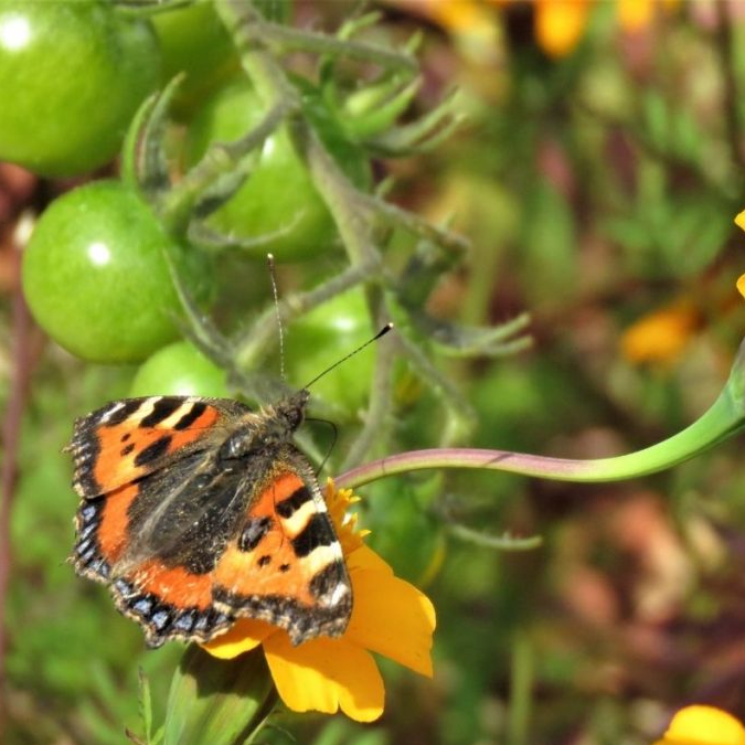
point 222,19/the yellow flower at 348,653 farther from lens ... Point 222,19
depth reading for the green stalk at 695,438 ... 32.1cm
the green unripe tomato at 108,275 range from camera ... 36.4cm
d(the butterfly at 208,518, the yellow flower at 348,653) ... 4.0cm
depth to the butterfly at 208,518 ... 34.4cm
spatial distance the green unripe tomato at 108,275 to point 144,227 ... 1.0cm
